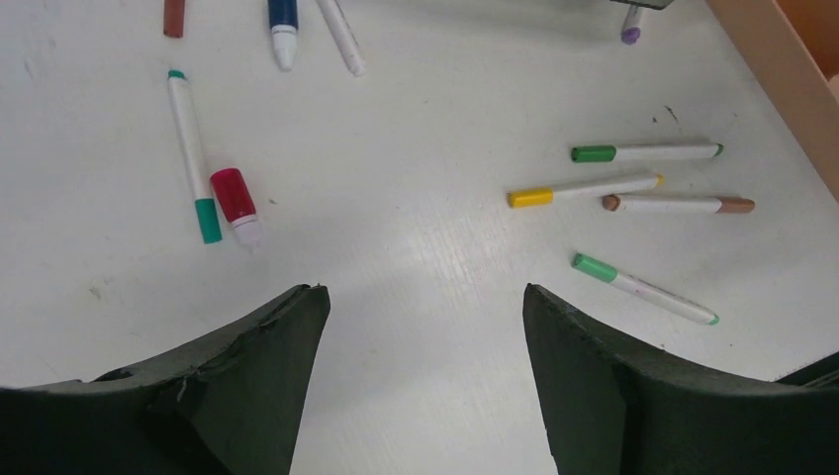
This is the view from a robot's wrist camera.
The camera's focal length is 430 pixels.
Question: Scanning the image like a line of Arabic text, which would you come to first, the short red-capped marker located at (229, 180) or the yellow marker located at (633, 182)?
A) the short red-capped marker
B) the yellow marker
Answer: B

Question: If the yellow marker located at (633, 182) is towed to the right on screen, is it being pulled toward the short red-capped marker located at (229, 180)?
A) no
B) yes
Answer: A

